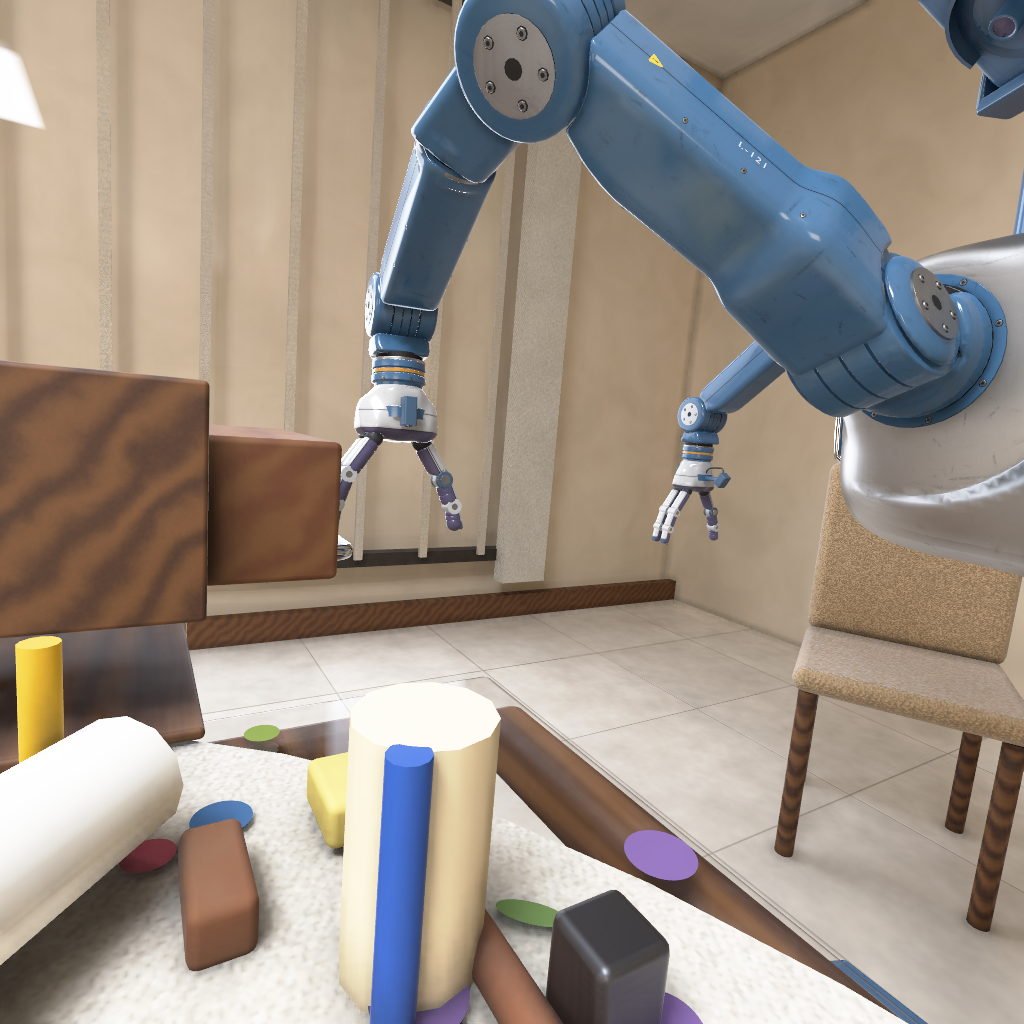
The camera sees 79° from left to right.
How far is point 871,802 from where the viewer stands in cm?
180.8

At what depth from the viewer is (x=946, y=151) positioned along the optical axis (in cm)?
259.4

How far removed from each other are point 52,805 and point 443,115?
491 mm

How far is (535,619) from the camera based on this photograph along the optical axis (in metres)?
3.273

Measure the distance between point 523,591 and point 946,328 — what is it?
9.794ft

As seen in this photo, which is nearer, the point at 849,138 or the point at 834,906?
the point at 834,906

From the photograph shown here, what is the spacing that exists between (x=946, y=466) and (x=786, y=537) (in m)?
2.943

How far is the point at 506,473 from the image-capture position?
3057 mm

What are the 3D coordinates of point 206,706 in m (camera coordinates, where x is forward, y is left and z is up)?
(2.051, 1.018, -0.648)

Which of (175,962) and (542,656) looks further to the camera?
(542,656)

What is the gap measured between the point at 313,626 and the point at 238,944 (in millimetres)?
2583

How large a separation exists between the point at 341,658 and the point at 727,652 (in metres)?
1.817

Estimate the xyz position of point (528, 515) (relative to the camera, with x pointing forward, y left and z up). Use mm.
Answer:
(3110, -83, -18)

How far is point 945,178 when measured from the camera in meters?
2.597

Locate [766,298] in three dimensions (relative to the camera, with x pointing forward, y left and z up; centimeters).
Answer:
(44.5, -18.4, 15.4)

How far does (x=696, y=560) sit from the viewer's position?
3.760m

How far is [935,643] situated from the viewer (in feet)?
5.515

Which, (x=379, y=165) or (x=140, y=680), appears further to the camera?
(x=379, y=165)

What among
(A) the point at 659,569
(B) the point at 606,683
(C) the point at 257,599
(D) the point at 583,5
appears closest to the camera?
(D) the point at 583,5

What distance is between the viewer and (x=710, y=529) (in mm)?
1262

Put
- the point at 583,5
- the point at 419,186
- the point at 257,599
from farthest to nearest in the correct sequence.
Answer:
the point at 257,599 > the point at 419,186 > the point at 583,5

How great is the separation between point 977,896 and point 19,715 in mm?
1794

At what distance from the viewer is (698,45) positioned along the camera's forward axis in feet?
10.825
